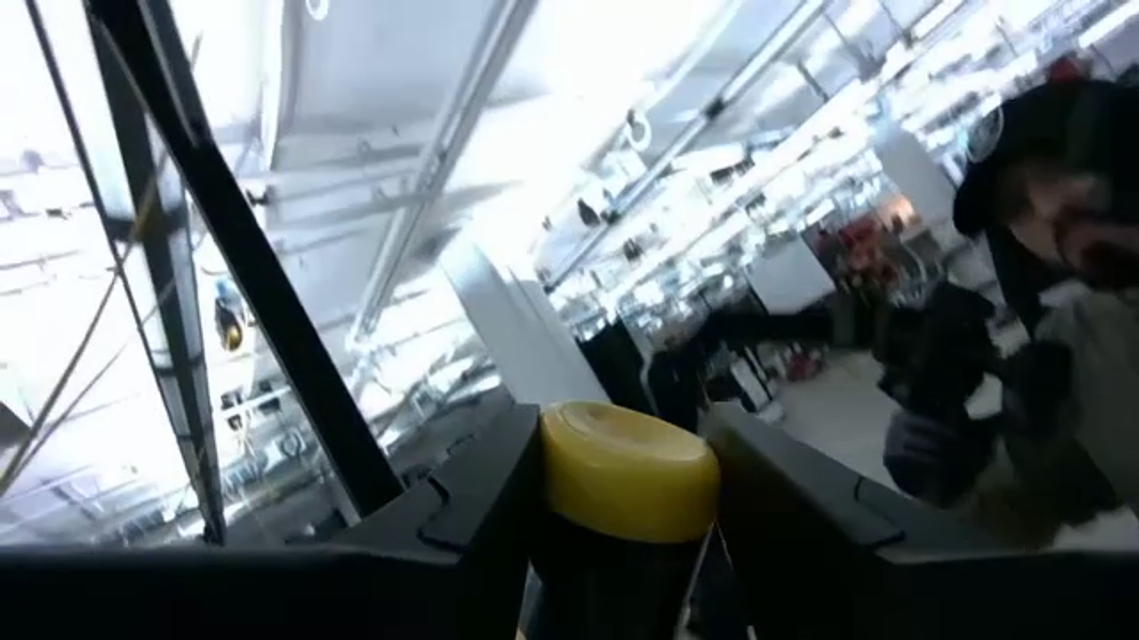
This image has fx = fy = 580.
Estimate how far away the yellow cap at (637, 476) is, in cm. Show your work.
Physical size ≈ 2.8 cm
Opposite edges: (545, 454), (718, 497)
Apparent size = sqrt((718 - 545)^2 + (497 - 454)^2) = 178 px
Depth = focal length * physical size / apparent size = 580 * 2.8 / 178 = 9.1 cm
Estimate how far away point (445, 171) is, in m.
3.388
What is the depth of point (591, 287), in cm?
542.6
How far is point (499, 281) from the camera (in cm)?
404.9
